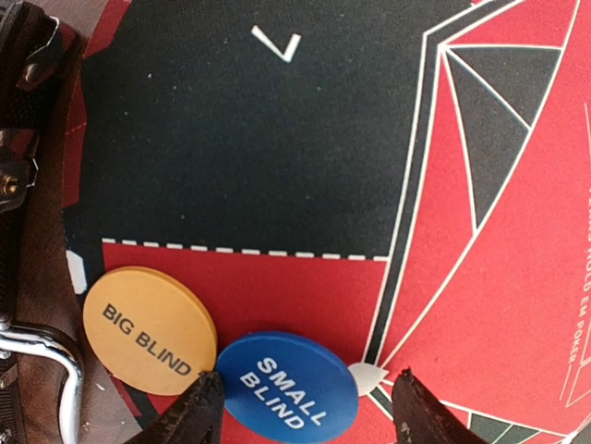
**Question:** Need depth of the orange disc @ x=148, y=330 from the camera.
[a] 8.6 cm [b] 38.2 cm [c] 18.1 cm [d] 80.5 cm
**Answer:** a

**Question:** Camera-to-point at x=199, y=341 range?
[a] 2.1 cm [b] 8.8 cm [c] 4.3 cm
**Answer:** b

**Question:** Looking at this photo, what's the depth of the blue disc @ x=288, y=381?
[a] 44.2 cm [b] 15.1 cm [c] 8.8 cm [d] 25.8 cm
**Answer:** c

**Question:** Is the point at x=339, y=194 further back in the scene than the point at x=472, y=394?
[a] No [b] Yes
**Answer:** a

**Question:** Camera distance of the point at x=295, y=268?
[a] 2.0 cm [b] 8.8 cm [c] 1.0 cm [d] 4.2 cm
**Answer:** b

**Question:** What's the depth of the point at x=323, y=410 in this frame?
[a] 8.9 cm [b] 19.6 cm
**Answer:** a

